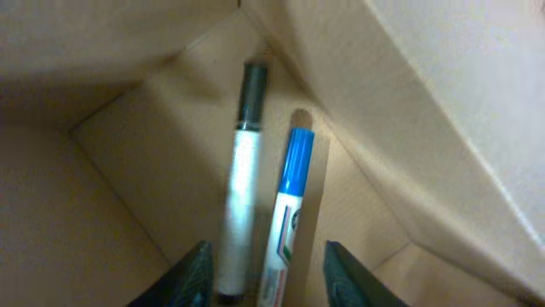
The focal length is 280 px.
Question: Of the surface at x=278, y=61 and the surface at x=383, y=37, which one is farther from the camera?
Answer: the surface at x=278, y=61

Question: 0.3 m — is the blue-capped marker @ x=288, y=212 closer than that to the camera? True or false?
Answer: true

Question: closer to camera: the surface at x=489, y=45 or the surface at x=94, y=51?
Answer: the surface at x=94, y=51

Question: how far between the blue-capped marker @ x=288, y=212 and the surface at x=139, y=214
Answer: ~0.092 m

